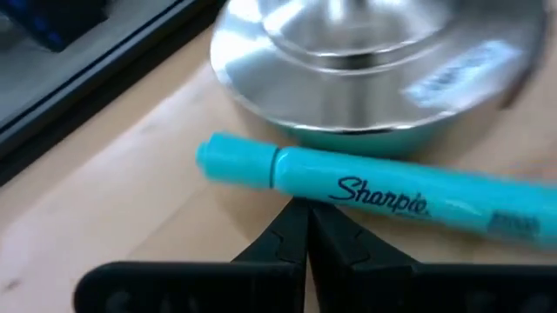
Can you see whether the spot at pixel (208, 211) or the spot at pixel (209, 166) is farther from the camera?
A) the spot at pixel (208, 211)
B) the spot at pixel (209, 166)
A) the spot at pixel (208, 211)
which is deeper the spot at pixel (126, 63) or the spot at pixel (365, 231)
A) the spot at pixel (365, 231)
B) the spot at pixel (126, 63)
B) the spot at pixel (126, 63)
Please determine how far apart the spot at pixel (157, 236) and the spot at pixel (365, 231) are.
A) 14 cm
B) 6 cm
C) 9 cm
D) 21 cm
C) 9 cm
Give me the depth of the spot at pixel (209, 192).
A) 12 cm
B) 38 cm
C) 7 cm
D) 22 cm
A) 12 cm
